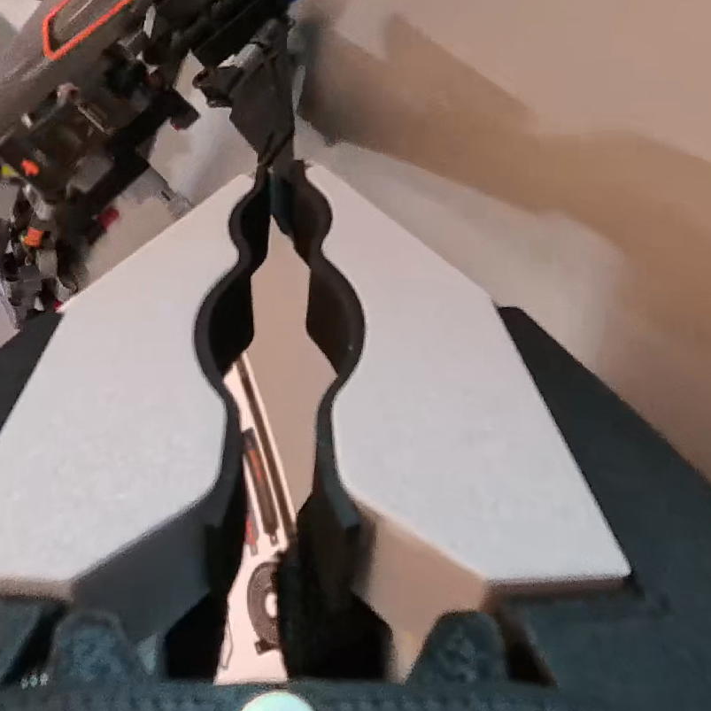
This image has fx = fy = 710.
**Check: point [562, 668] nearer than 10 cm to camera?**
Yes.

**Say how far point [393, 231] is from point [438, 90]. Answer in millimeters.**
84 mm.

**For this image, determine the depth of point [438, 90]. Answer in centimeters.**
17.7 cm.

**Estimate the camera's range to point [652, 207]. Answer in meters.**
0.144 m.

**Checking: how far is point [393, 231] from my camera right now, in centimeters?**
11.0 cm.

